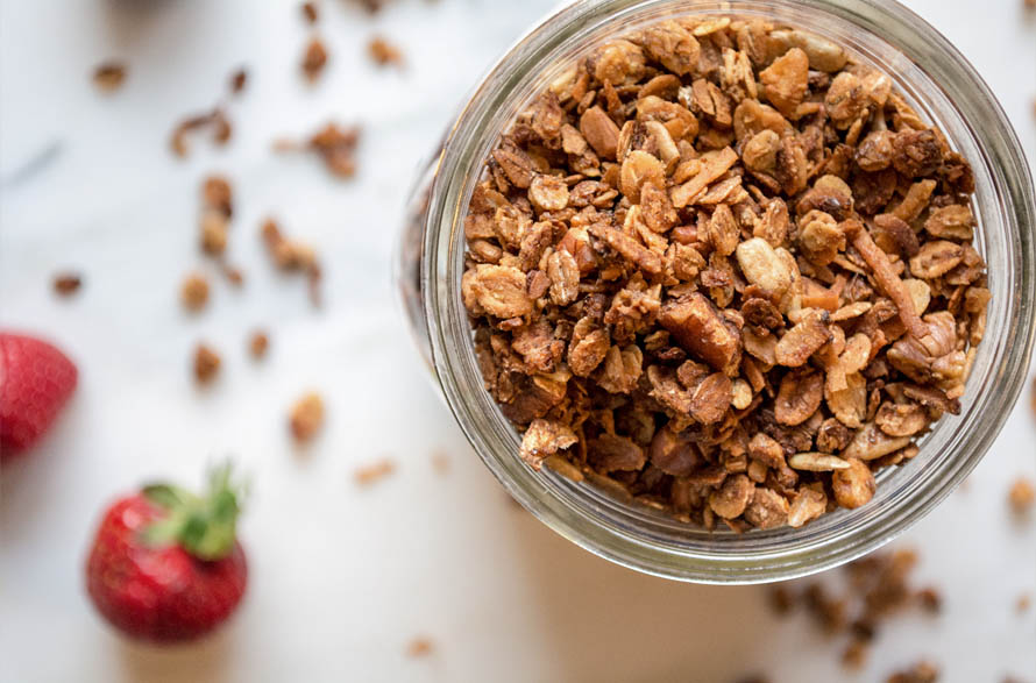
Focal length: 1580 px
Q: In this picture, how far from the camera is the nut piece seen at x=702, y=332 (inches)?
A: 9.3 in
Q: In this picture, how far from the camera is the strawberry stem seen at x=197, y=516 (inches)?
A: 11.8 in
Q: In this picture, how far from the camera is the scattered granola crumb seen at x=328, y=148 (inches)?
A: 12.1 in
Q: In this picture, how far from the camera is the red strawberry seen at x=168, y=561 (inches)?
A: 11.8 in
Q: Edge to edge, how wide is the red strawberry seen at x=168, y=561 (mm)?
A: 30 mm
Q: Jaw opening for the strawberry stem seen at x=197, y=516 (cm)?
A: 1.8 cm
